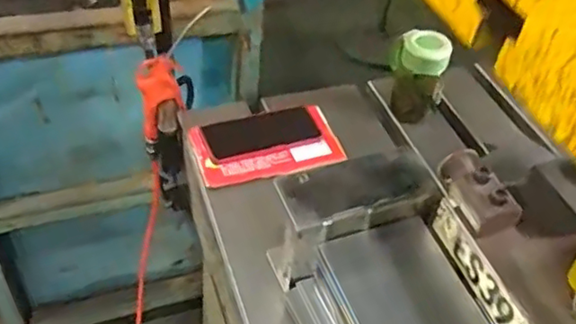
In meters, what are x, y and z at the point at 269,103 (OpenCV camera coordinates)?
(-0.029, -0.088, 0.948)

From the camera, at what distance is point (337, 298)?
0.643 metres

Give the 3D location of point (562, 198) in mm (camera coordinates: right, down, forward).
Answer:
(279, 37, 637)

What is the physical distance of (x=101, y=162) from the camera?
4.380 ft

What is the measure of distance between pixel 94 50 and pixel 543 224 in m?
0.805

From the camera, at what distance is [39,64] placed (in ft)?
3.624

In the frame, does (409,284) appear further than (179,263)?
No

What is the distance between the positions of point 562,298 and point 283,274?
29.3 centimetres

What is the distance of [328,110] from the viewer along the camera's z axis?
101.7cm

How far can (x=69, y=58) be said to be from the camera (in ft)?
3.656

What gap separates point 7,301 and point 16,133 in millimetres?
505

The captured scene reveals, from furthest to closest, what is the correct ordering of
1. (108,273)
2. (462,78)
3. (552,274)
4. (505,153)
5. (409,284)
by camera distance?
1. (108,273)
2. (462,78)
3. (505,153)
4. (409,284)
5. (552,274)

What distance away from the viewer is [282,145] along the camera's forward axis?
86.2 centimetres

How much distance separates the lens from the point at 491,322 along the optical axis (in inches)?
24.06

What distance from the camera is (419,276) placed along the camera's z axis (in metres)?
0.646

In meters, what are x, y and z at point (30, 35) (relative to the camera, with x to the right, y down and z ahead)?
(-0.429, -0.210, 1.031)

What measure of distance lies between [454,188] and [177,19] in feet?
2.047

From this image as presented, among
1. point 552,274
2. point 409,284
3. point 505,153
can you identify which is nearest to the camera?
point 552,274

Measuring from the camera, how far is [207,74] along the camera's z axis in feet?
4.153

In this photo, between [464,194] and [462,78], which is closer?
[464,194]

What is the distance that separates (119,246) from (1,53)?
62.4cm

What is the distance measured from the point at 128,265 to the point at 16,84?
24.63 inches

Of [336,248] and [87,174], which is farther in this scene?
[87,174]
